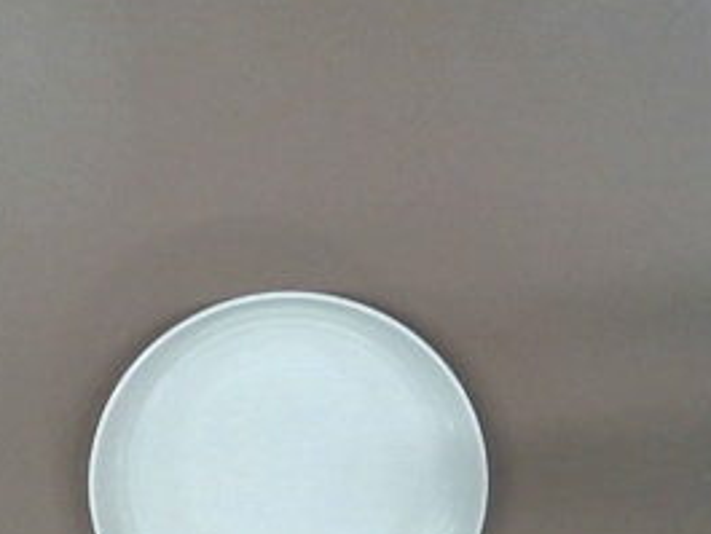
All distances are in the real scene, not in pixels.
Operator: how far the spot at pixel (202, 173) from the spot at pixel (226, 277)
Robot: approximately 0.053 m
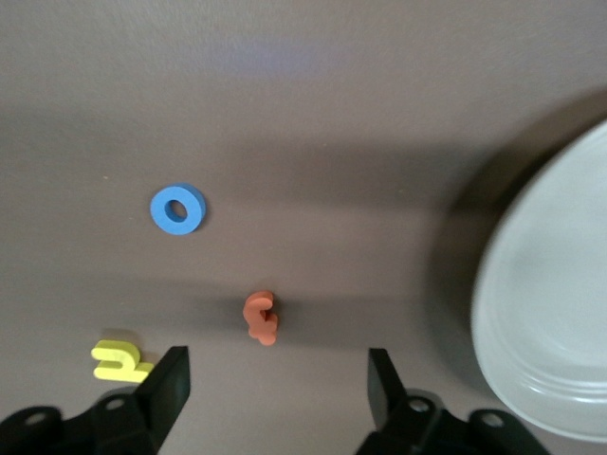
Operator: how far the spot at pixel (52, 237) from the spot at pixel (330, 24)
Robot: approximately 0.174 m
